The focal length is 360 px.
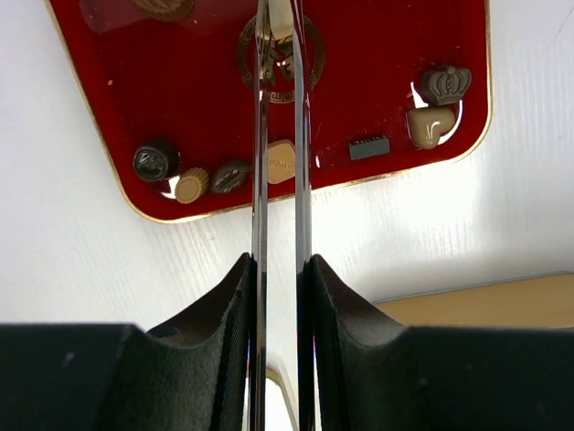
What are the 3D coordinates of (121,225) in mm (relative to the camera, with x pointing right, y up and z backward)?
(-122, -7, -264)

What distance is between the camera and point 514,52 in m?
0.222

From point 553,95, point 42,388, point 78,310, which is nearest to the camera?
point 42,388

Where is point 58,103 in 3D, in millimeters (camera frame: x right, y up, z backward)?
(-150, 73, -235)

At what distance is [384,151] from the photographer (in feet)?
0.767

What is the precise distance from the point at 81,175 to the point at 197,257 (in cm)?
9.9

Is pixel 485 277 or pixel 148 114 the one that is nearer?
pixel 148 114

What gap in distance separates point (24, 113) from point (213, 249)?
0.507 feet

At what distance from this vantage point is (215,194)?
0.243 meters

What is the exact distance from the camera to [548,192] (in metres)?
0.252

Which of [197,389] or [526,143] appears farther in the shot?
[526,143]

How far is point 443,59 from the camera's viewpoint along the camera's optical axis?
222 millimetres

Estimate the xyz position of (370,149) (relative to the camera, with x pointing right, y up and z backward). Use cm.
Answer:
(5.4, 4.3, -23.3)

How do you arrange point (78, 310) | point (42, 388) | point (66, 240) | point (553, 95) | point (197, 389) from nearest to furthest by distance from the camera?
point (42, 388), point (197, 389), point (553, 95), point (66, 240), point (78, 310)

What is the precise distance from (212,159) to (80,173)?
94 millimetres

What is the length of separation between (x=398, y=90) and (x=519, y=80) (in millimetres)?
79

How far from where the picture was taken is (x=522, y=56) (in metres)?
0.222

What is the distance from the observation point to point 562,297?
24.9cm

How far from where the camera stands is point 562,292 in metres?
0.254

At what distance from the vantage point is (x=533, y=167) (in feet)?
0.808

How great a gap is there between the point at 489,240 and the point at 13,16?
0.349 m

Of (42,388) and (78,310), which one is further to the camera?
(78,310)
